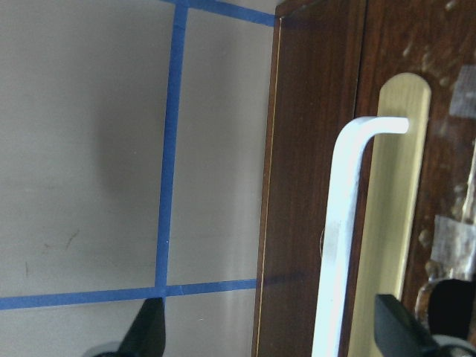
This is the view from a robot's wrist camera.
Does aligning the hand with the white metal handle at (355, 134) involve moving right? yes
